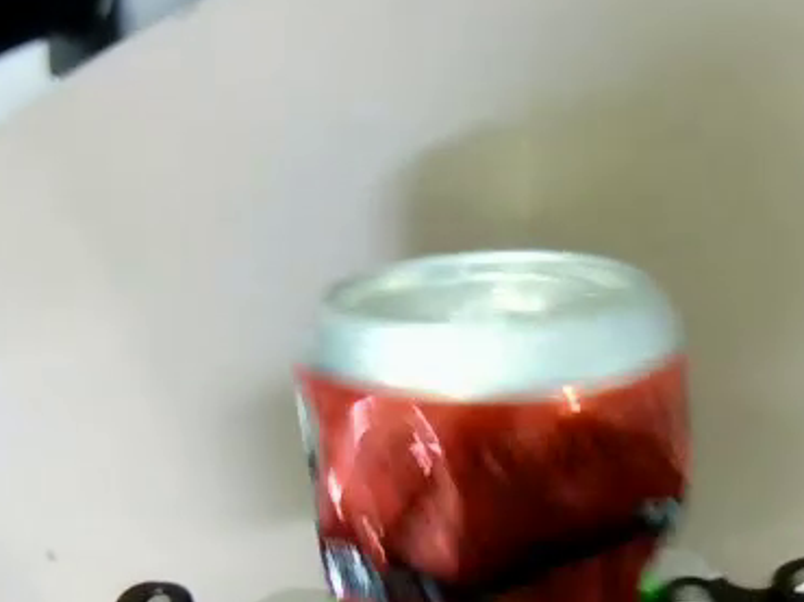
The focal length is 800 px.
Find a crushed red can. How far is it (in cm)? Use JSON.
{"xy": [496, 396], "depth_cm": 9.3}
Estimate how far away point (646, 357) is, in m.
0.101
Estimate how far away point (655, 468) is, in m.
0.102
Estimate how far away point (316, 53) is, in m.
0.126
